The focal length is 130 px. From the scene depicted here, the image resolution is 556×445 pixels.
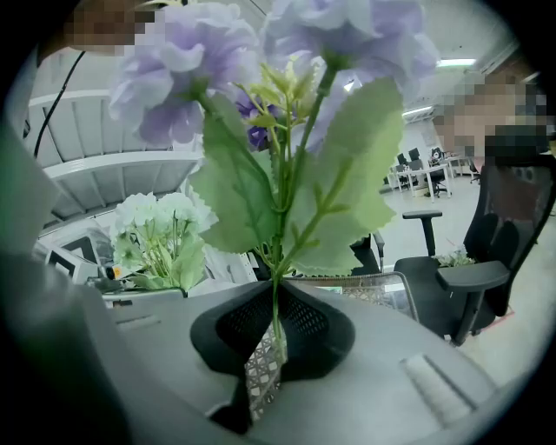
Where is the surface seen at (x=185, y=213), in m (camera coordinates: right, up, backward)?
(-0.124, 0.009, -0.154)

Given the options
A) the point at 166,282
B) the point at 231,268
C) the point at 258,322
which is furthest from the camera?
the point at 231,268

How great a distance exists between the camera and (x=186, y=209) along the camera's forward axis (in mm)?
154

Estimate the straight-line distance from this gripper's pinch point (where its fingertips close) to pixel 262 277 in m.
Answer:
1.157

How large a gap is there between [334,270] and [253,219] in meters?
0.074

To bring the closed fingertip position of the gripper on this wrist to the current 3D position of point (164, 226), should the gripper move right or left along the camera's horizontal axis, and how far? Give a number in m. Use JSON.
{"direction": "left", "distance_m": 0.148}

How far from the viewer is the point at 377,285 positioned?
0.375 meters

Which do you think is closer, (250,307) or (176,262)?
(250,307)

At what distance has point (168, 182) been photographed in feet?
2.519

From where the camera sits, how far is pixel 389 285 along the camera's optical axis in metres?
0.342

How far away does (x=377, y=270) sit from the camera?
0.666m

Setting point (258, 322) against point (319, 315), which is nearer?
point (319, 315)

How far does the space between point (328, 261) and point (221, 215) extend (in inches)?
3.45

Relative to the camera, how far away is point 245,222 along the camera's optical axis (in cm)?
9.7

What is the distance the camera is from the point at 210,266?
3.619 ft

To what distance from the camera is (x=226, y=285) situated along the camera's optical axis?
0.897 meters

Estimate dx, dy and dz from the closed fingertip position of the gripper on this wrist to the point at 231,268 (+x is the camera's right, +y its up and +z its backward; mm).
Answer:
(-363, -337, -870)

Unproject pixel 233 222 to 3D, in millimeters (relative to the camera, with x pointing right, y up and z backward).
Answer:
(-33, -1, -95)

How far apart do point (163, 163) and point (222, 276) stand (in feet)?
3.110

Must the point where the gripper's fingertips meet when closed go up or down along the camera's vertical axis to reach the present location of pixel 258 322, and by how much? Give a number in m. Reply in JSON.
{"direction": "down", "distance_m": 0.023}

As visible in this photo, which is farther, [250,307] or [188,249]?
[188,249]

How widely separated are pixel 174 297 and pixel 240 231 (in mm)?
133

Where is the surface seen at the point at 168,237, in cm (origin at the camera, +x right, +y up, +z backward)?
(-15.3, -2.5, -15.2)

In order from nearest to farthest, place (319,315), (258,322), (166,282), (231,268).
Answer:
(319,315)
(258,322)
(166,282)
(231,268)

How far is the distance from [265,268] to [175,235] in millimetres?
1048

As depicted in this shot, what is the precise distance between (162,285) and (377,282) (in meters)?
0.591

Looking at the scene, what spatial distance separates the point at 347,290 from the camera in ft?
1.376
